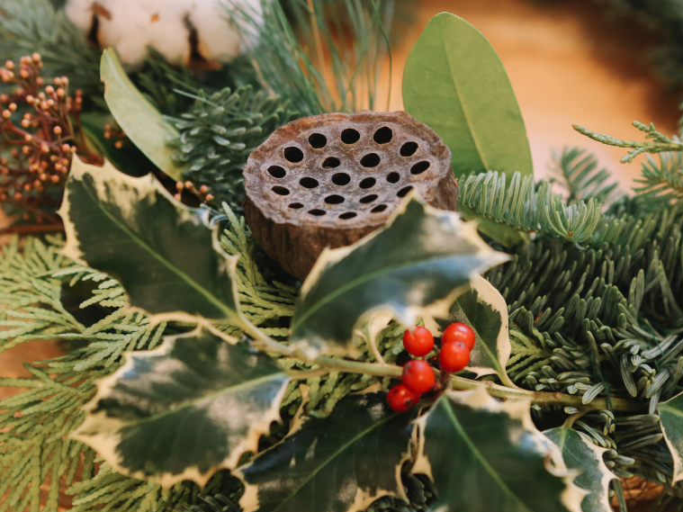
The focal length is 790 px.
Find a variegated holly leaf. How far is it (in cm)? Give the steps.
Position in the image: (390, 276)
Edges: (292, 326), (475, 233)
Apparent size = √((475 − 292)² + (326 − 233)²) = 205 px
Real size ≈ 5.9 cm
Distance from the camera = focal length × real size / apparent size = 790 × 5.9 / 205 = 22.7 cm
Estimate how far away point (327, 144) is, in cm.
30.2
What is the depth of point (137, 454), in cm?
22.7
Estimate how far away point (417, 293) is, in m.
0.221
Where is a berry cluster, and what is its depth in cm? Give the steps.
Position in the image: (422, 367)
Edges: (390, 404), (465, 325)
Apparent size = √((465 − 390)² + (404 − 325)²) = 109 px
Real size ≈ 3.6 cm
Distance from the camera = focal length × real size / apparent size = 790 × 3.6 / 109 = 26.1 cm
